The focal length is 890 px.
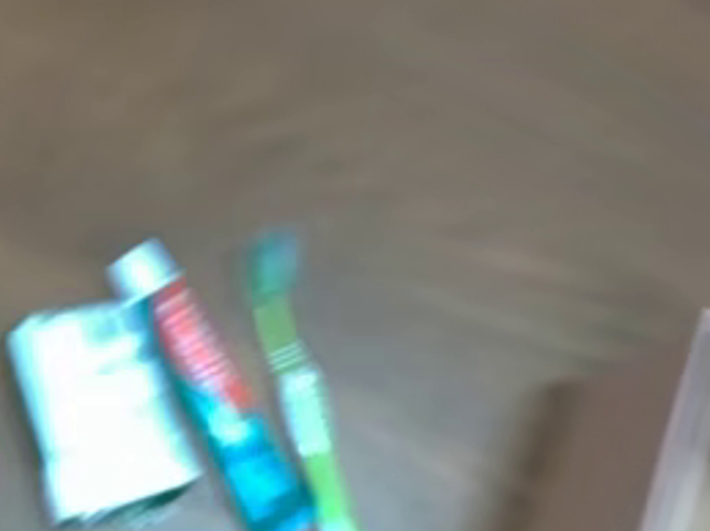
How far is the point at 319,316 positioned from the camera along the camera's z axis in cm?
44.2

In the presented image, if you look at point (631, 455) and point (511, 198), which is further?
point (511, 198)

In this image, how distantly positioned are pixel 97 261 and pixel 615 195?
301 millimetres

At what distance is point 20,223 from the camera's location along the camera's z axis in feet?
1.32

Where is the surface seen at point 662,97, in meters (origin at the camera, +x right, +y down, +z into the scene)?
(0.183, -0.101, 0.589)

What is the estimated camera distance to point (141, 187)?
0.43m

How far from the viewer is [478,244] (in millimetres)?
494

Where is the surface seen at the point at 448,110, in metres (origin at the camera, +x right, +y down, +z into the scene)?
(0.049, -0.086, 0.524)

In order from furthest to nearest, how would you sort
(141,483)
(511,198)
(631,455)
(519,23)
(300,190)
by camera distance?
(519,23), (511,198), (300,190), (631,455), (141,483)

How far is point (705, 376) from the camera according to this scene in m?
0.38

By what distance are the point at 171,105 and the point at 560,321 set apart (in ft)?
0.77

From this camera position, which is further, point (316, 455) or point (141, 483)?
point (316, 455)

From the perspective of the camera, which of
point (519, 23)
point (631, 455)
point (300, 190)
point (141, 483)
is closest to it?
point (141, 483)

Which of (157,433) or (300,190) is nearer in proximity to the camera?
(157,433)

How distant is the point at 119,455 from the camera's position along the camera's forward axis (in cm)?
35.0

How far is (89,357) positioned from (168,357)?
0.04 m

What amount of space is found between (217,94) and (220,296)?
11.5cm

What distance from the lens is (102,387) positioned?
35.9 centimetres

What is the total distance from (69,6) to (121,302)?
0.17 m

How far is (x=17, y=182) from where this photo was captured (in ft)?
1.35

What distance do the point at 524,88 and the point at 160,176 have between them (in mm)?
230

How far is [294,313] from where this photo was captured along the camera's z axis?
43.8 centimetres

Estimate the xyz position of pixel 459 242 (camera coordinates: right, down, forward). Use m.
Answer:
(0.053, -0.011, 0.491)
